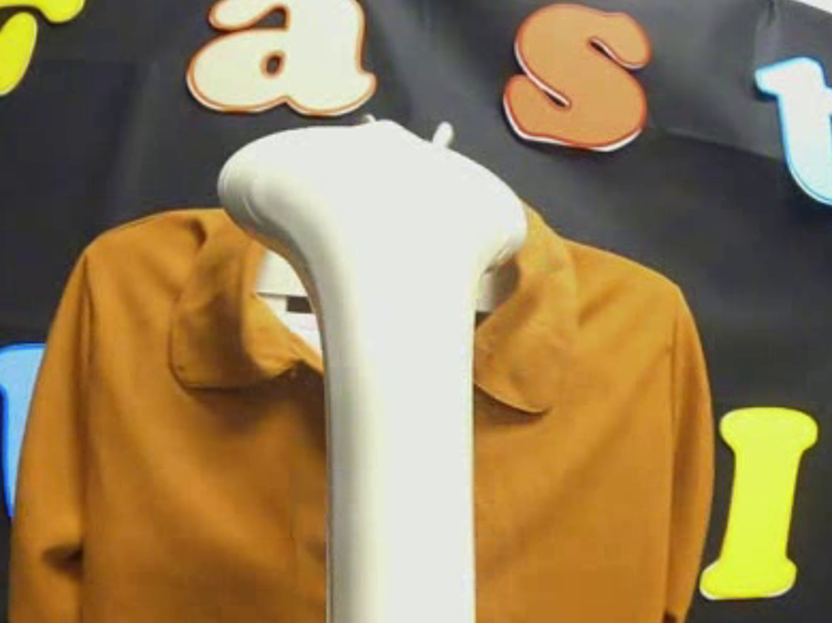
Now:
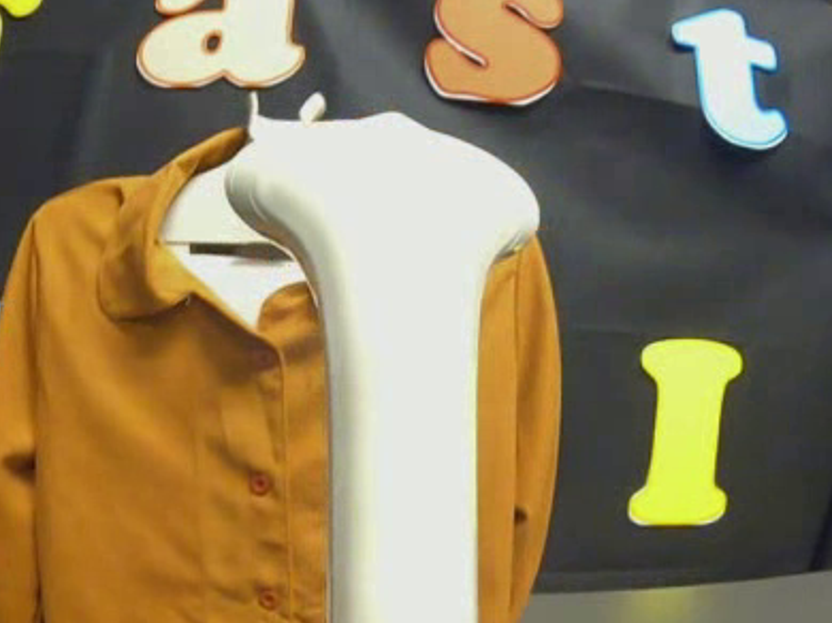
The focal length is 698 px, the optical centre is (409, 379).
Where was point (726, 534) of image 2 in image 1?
[795, 606]
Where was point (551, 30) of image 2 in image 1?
[637, 72]
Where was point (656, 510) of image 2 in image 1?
[727, 584]
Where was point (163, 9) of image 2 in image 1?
[218, 24]
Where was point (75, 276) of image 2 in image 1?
[140, 329]
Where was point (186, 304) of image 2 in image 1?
[292, 375]
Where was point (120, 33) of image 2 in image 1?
[169, 47]
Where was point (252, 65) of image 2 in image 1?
[317, 91]
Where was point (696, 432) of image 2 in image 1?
[770, 502]
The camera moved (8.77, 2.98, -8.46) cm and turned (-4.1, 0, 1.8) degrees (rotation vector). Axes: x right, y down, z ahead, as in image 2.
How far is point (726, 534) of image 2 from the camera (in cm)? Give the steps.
In image 1: (795, 606)
Lens distortion: too large to triangulate
Depth by eye ≈ 102.6 cm
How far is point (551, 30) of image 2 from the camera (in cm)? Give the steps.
In image 1: (637, 72)
Lens distortion: too large to triangulate
Depth by eye ≈ 90.5 cm
